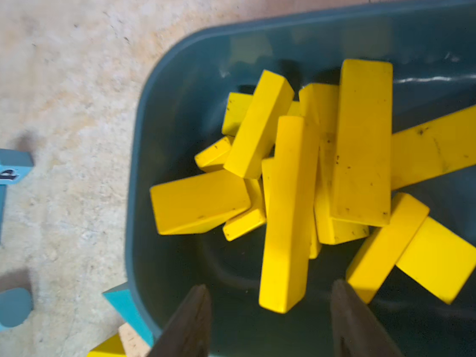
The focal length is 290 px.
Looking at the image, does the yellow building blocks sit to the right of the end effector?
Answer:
yes
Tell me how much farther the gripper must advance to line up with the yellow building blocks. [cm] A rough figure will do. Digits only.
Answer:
8
